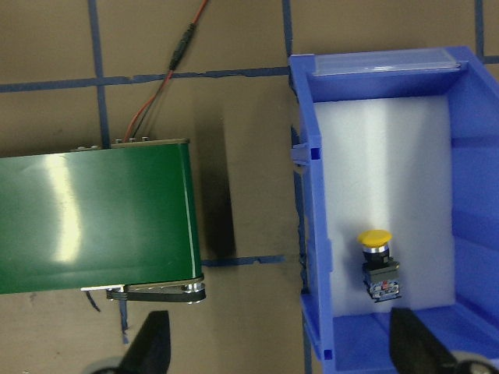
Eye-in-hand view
In the plane normal to the approach direction, the tool must move to align with the blue bin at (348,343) by 94 mm right and 139 mm down.
The range from the camera to the blue bin is 397 mm.
Lining my fingers up with the yellow button takes a sideways move of 127 mm right.
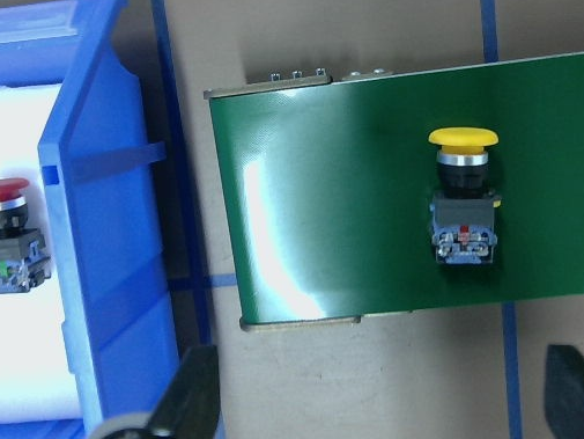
In the plane normal to the approach direction, the tool must move to align with the blue bin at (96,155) by 159 mm left and 44 mm up.
The range from the camera to the blue bin is 314 mm.
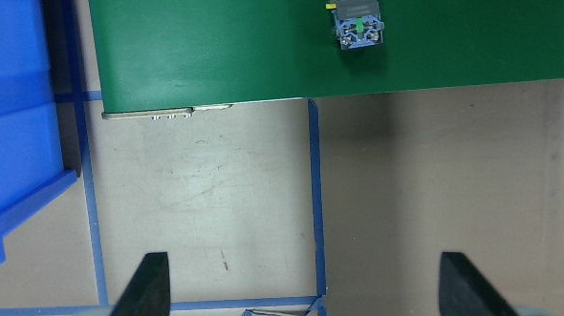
The range from the camera to the blue bin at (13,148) is 375 mm.
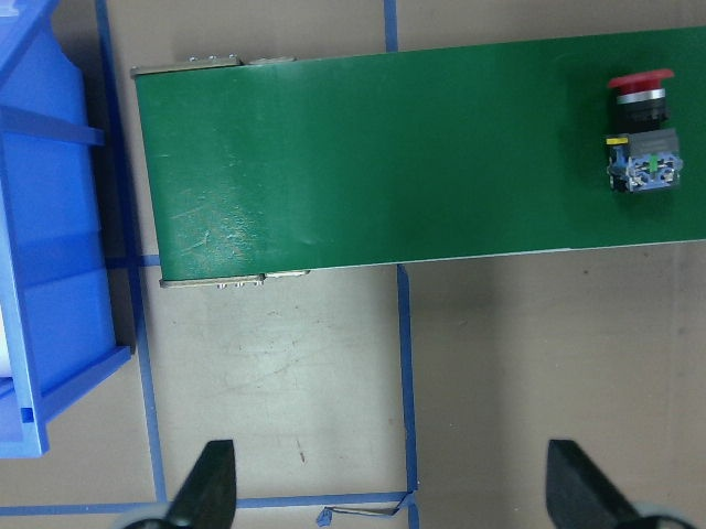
The range from the camera to the blue bin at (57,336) is 375 mm.
